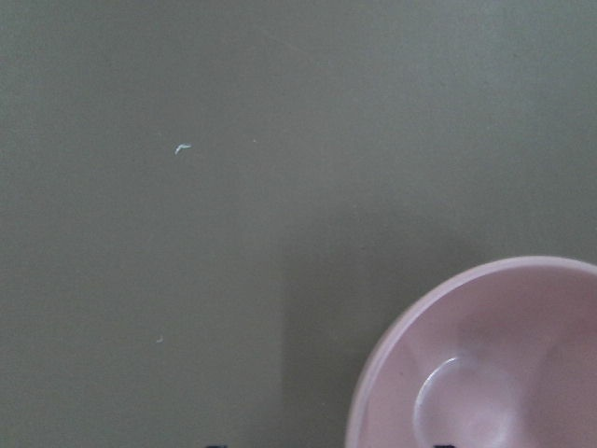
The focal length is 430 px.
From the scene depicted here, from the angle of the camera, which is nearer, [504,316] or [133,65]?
[504,316]

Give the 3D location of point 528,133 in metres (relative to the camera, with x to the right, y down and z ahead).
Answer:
(0.115, -0.047, 0.217)

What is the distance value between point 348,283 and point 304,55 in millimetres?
112

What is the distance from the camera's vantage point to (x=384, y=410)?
176 mm

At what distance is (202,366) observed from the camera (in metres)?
0.183

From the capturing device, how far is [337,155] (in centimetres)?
20.5

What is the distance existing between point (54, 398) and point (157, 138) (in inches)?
4.61

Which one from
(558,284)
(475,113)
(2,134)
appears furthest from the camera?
(475,113)

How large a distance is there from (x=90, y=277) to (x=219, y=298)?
55 mm

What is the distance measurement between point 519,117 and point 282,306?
0.151 metres

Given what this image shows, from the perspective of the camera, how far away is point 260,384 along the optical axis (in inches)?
7.25

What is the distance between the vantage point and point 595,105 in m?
0.224

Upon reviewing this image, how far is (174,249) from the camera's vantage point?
0.190 meters

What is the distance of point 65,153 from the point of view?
0.192m

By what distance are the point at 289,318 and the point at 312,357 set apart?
0.019 meters

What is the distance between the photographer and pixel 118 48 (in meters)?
0.203

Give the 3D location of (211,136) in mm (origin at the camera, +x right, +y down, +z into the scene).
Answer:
(-40, -41, 200)

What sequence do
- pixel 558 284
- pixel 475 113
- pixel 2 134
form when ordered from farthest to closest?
pixel 475 113 > pixel 2 134 > pixel 558 284

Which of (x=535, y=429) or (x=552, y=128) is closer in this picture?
(x=535, y=429)

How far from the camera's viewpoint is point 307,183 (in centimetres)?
20.1

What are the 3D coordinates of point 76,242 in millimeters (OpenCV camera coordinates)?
(-96, 7, 186)

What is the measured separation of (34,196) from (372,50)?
171 mm

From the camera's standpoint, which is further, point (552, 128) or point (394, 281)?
point (552, 128)
